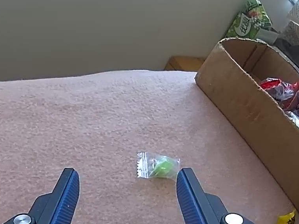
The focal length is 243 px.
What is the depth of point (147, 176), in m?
0.18
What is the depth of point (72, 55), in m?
0.67
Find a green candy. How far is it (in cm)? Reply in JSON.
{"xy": [159, 167], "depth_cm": 18.2}
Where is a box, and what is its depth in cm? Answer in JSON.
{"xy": [269, 125], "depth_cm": 21.2}
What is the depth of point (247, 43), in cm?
30.8
